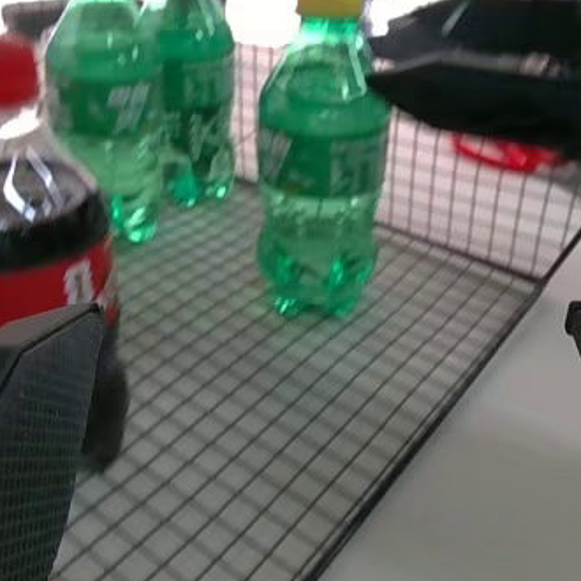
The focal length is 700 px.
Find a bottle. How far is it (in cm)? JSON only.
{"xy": [321, 122], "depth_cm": 29.8}
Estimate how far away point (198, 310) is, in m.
0.36
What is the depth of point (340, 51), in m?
0.30
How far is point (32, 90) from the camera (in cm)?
20.9
